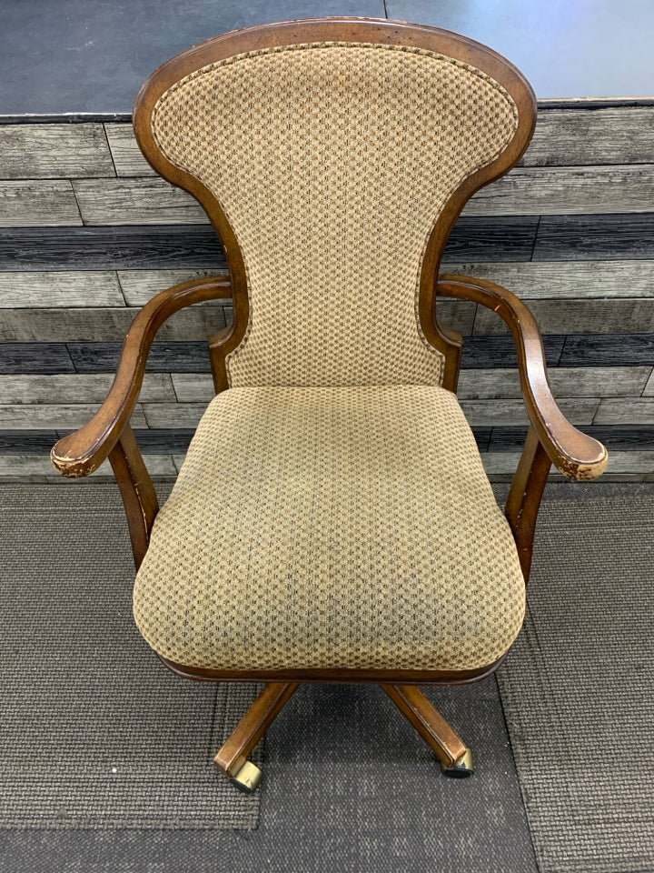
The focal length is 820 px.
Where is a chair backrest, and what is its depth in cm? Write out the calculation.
Pixel: (333, 185)
Edges: (320, 382), (347, 19)
Apparent size = sqrt((347 - 320)^2 + (382 - 19)^2) = 364 px
Actual size: about 53.3 cm
Distance from the camera = focal length * actual size / apparent size = 820 * 53.3 / 364 = 120.1 cm
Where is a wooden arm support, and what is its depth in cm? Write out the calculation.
Pixel: (121, 407)
Edges: (137, 568), (175, 285)
Apparent size = sqrt((175 - 137)^2 + (568 - 285)^2) = 286 px
Actual size: about 40.5 cm
Distance from the camera = focal length * actual size / apparent size = 820 * 40.5 / 286 = 116.1 cm
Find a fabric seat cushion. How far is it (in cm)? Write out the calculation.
Pixel: (331, 538)
Edges: (151, 544), (510, 533)
Apparent size = sqrt((510 - 151)^2 + (544 - 533)^2) = 359 px
Actual size: about 48.4 cm
Distance from the camera = focal length * actual size / apparent size = 820 * 48.4 / 359 = 110.6 cm
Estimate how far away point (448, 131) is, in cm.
116.6
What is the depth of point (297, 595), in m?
1.056
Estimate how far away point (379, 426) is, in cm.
127.2
